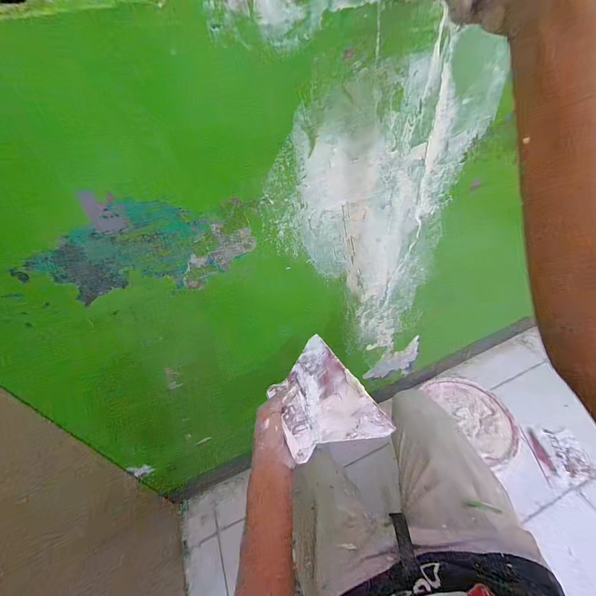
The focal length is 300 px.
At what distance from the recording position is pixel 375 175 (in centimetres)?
48.2

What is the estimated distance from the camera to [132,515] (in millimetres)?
687

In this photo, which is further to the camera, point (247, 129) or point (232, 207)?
point (232, 207)

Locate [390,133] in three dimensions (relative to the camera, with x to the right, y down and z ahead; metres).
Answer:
(0.139, -0.248, 0.448)

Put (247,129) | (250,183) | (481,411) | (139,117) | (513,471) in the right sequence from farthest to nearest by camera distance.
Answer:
(481,411) > (513,471) > (250,183) > (247,129) > (139,117)

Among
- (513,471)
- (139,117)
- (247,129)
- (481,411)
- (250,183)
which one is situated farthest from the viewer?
(481,411)

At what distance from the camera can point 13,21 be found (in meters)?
0.25

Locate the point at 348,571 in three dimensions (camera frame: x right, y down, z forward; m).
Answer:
(0.088, 0.474, 0.515)

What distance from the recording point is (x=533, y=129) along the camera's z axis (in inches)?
9.12

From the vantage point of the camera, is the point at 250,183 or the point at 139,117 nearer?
the point at 139,117

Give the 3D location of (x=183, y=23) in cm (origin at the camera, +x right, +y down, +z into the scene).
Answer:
(-11.3, -27.0, 29.3)

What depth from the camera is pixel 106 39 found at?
277 millimetres

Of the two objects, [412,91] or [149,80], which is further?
[412,91]

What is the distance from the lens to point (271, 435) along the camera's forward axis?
41.4 cm

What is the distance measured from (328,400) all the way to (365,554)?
337 mm

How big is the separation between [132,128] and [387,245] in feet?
1.48

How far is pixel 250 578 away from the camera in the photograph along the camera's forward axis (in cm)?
35.4

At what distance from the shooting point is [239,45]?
0.32 metres

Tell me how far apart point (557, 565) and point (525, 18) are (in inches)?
41.09

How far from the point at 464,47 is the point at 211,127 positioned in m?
0.37

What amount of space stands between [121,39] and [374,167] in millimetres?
348

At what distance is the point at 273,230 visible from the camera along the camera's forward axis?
0.47m

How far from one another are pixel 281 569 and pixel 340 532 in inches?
10.72
